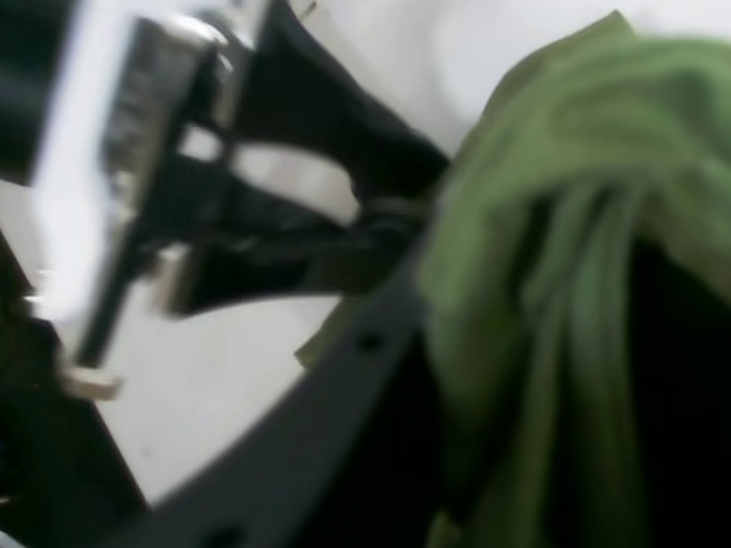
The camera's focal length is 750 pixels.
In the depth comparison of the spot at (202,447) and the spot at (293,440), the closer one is the spot at (293,440).
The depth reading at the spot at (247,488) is 0.068 metres.
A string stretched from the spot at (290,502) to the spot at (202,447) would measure 0.290 metres.
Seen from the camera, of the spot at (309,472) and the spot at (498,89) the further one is the spot at (498,89).
